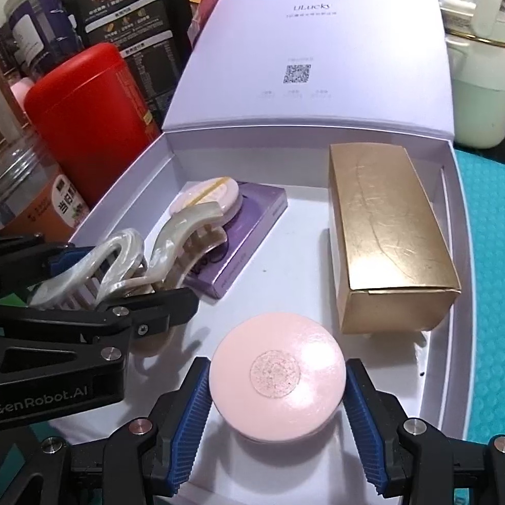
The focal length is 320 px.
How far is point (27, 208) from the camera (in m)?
0.18
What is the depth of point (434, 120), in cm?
16.6
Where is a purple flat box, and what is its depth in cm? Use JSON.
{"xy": [249, 229], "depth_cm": 19.9}
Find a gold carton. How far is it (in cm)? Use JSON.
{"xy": [387, 239], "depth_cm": 12.0}
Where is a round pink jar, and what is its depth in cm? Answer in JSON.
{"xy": [280, 383], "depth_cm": 10.5}
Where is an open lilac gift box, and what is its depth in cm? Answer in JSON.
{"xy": [454, 342], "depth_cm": 11.3}
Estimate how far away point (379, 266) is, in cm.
11.3
